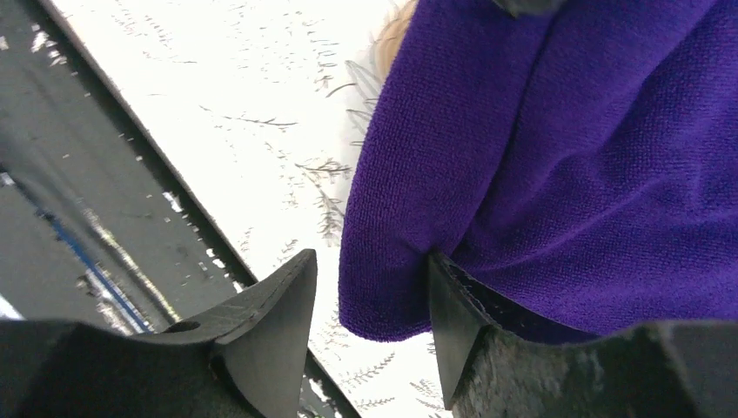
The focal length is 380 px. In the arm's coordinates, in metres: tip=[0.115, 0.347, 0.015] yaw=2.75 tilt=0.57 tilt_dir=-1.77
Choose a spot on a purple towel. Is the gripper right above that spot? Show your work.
Purple towel: at (546, 165)
Going straight down, the gripper lands at: (370, 257)
Gap right in the picture ~ 0.062 m
Gap up in the picture ~ 0.038 m
Picture right, in the arm's axes = (cos(yaw), sin(yaw)) = (cos(2.75), sin(2.75)) = (-0.924, 0.382)
Picture up, in the arm's axes = (-sin(yaw), cos(yaw)) = (-0.382, -0.924)
Move = gap right * picture right + gap up * picture up = 0.062 * (-0.924, 0.382) + 0.038 * (-0.382, -0.924) = (-0.072, -0.011) m
Target = tip + move = (0.115, 0.347) + (-0.072, -0.011) = (0.043, 0.336) m
Distance to move = sqrt((-0.072)**2 + (-0.011)**2) = 0.073 m
Lined up (within 0.02 m)? 0.073 >= 0.02, so no
